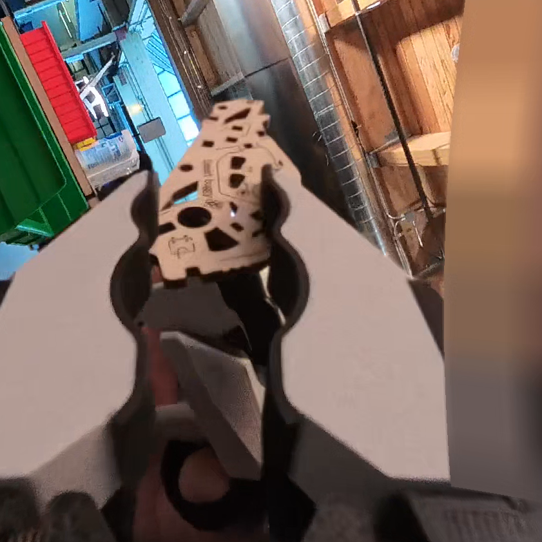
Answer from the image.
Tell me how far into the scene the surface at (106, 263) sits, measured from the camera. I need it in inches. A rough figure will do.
4 inches
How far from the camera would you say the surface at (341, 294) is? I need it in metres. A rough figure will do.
0.09 metres
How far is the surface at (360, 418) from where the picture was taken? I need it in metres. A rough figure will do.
0.07 metres
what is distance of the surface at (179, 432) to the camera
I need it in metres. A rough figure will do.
0.17 metres
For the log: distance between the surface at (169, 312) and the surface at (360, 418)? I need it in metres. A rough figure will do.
0.12 metres
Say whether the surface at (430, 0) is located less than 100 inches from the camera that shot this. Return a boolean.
false
